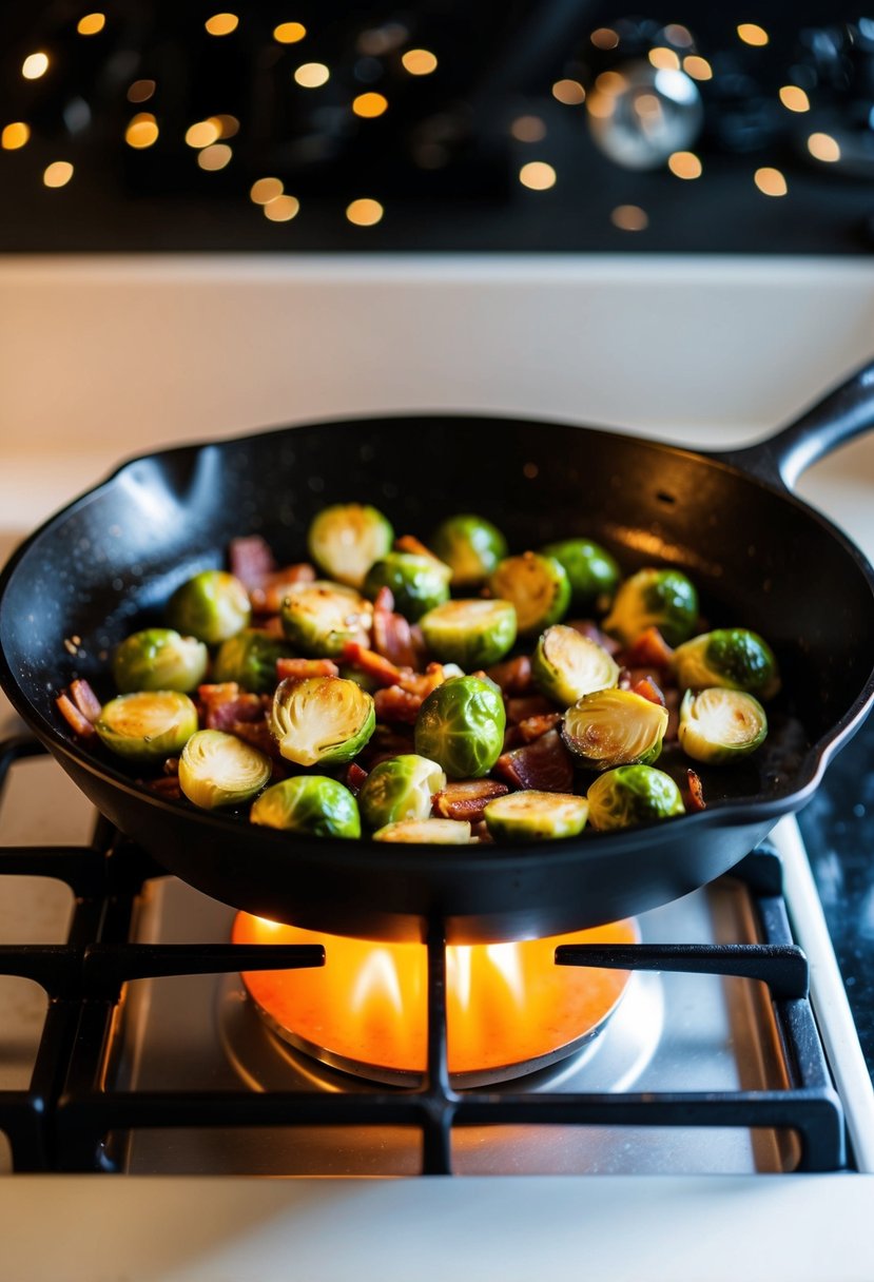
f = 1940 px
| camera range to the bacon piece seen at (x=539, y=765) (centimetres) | 69.8 |
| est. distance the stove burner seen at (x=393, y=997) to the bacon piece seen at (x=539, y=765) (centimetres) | 9.9 |
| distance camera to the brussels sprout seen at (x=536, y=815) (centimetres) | 63.4 |
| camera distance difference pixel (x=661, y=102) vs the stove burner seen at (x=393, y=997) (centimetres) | 24.6 |
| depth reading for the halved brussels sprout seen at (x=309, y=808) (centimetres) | 64.1 |
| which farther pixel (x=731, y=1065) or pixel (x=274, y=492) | pixel (x=274, y=492) |
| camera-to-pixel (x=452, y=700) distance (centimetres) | 68.5 |
